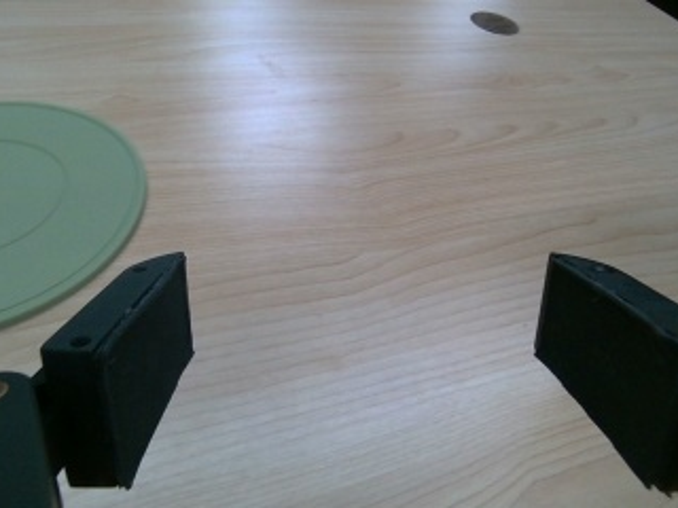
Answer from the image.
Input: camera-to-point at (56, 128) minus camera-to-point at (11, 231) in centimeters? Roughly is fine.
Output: ~5 centimeters.
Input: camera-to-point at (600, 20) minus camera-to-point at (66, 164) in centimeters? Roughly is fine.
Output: ~26 centimeters.
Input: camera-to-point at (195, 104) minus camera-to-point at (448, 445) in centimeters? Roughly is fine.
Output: ~12 centimeters.
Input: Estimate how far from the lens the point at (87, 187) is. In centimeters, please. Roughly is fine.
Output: ~23 centimeters.
